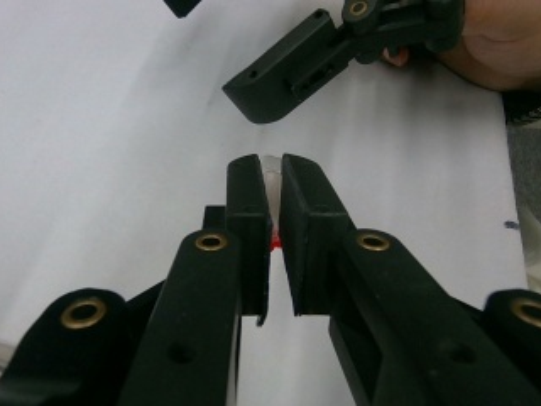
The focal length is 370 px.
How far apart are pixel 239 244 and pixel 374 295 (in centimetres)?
2.8

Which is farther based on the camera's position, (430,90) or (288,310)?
(430,90)

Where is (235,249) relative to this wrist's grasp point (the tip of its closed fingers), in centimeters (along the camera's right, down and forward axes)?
(-0.9, 0.7, -3.9)

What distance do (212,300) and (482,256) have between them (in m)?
0.15

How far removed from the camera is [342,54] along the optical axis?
4.78 inches

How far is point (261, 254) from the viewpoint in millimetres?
83

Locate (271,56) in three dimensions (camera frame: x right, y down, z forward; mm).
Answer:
(0, -48, 120)

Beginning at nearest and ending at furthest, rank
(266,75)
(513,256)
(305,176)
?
(305,176) < (266,75) < (513,256)

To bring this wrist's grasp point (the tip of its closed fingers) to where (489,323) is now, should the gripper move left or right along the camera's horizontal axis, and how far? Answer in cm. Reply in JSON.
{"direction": "right", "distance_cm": 3.4}

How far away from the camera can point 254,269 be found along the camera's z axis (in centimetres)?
8.3

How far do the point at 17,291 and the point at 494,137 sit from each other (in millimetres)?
243

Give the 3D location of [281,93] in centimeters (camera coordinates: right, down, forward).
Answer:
(0.3, -3.7, 12.6)

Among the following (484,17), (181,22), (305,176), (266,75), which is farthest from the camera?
(181,22)

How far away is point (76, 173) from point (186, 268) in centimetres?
14.2

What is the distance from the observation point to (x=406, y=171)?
188mm

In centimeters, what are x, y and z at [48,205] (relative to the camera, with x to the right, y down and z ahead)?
(-10.8, 0.1, 17.0)

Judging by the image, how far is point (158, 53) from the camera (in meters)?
0.23

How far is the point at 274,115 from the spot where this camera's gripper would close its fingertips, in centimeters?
3.9

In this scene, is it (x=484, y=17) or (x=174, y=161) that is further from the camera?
(x=174, y=161)

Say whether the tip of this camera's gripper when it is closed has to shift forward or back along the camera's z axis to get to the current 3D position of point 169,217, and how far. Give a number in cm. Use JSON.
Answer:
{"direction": "forward", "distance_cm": 5.8}

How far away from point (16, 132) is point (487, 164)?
25.0cm

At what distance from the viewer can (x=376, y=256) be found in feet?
0.24

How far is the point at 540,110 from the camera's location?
0.20 metres

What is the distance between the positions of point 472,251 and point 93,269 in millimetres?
168

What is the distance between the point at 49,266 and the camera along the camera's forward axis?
0.510 ft

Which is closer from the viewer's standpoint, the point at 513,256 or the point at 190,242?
the point at 190,242

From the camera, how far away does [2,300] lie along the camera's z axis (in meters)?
0.15
